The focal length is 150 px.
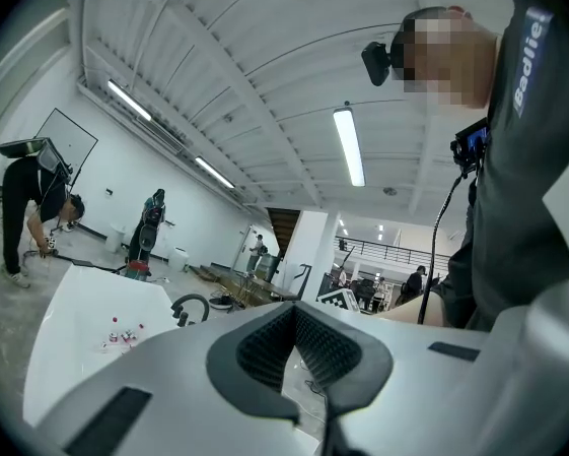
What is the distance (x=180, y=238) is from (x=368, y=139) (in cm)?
509.0

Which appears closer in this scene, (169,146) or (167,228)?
(169,146)

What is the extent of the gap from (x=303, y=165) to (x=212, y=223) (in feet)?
12.064

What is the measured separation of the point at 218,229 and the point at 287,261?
9.292 feet

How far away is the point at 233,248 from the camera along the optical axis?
5758mm

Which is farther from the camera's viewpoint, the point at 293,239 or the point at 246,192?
the point at 246,192

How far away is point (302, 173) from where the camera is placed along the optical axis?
2758 millimetres

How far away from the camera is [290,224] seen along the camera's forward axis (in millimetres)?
4844

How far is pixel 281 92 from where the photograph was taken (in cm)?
151.1

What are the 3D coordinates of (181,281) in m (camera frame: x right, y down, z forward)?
(-2.321, 1.199, 2.982)

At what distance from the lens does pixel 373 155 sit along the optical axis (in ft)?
6.224

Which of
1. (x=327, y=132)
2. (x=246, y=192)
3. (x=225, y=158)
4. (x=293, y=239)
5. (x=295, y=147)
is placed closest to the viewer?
(x=327, y=132)

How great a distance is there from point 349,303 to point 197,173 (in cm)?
492.1

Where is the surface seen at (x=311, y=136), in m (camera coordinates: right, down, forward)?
(0.394, -1.356, 2.037)

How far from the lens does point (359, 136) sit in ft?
5.626

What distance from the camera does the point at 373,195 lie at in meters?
2.750

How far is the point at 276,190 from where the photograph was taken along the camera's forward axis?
4.115 m

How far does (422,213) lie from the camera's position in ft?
7.920

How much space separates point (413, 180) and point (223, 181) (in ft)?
13.187

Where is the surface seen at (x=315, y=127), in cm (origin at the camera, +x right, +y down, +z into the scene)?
(41.9, -138.6, 184.7)

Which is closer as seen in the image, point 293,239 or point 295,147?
point 295,147

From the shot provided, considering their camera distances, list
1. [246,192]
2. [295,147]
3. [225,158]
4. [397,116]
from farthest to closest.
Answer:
1. [246,192]
2. [225,158]
3. [295,147]
4. [397,116]

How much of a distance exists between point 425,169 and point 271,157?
261.2 cm
